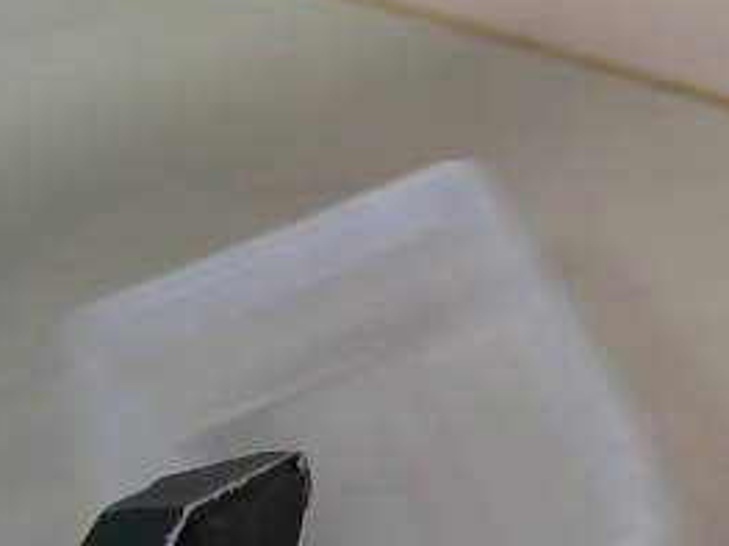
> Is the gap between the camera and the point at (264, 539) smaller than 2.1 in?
no
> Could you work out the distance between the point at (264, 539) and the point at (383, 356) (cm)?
about 18.8 cm
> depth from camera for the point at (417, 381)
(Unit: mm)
about 273 mm
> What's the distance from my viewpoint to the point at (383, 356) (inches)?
about 11.1 in
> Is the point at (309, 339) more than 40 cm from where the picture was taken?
no
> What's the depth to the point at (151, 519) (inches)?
about 3.0 in
